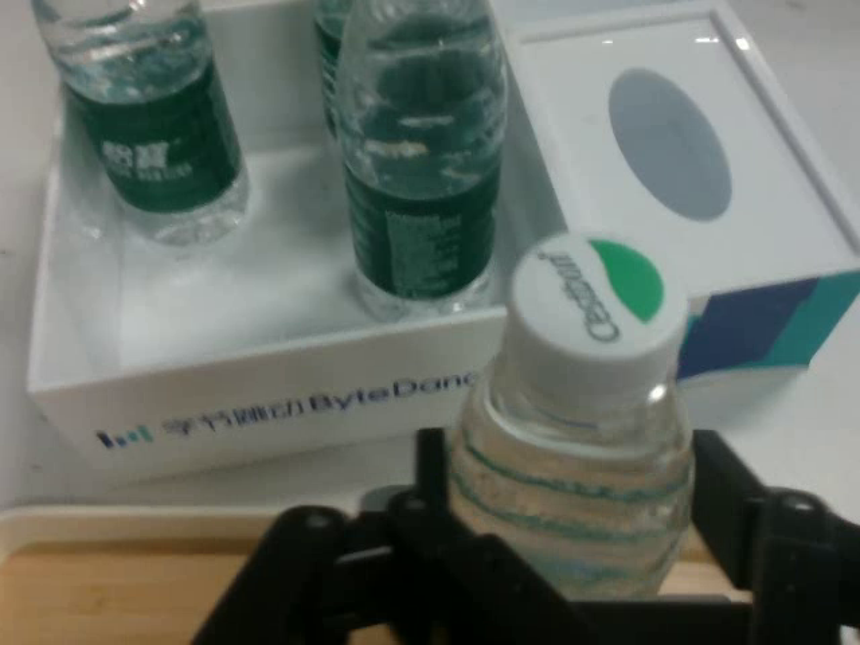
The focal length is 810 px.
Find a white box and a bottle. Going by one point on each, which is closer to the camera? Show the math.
White box: pixel (234, 352), depth ≈ 27.8 cm
Bottle: pixel (136, 63), depth ≈ 31.2 cm
Compare the depths: 27.8 < 31.2
Answer: white box
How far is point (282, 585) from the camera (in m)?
0.109
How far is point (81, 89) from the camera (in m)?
0.320
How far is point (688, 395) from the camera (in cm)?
34.6
